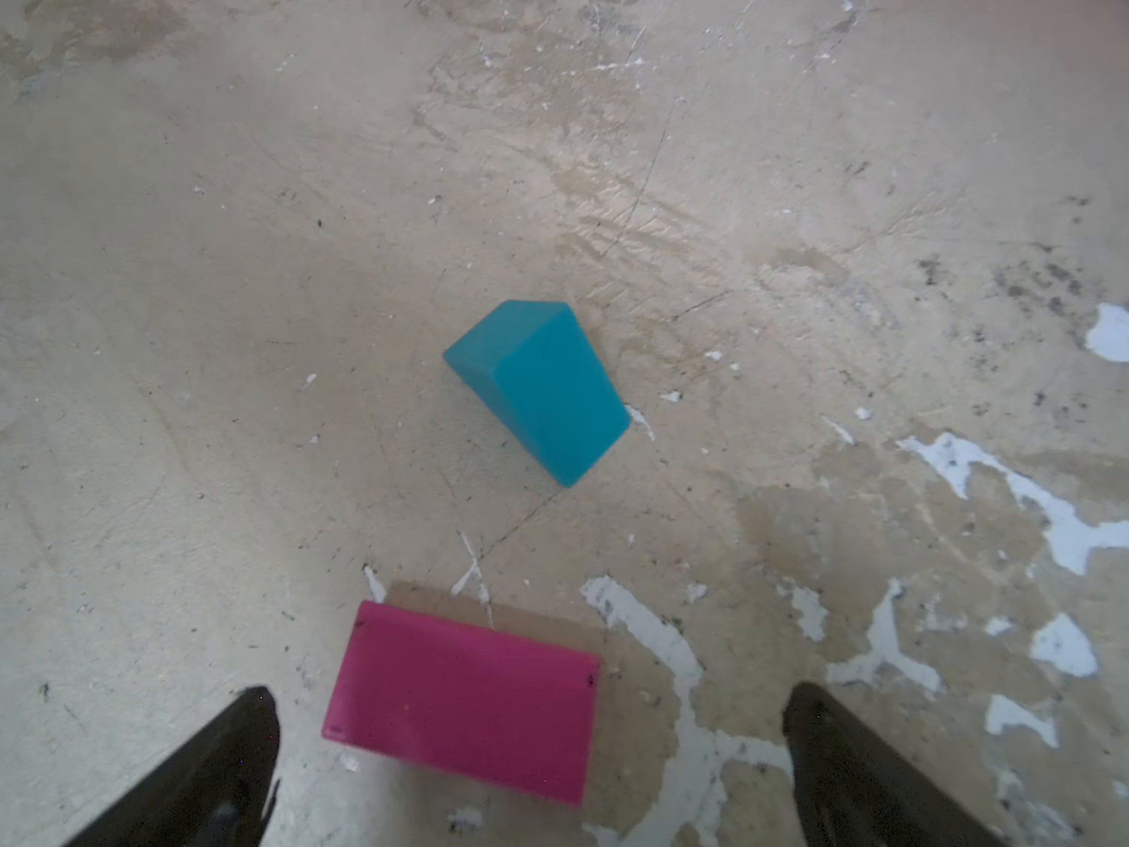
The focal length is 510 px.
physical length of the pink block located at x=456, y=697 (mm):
59
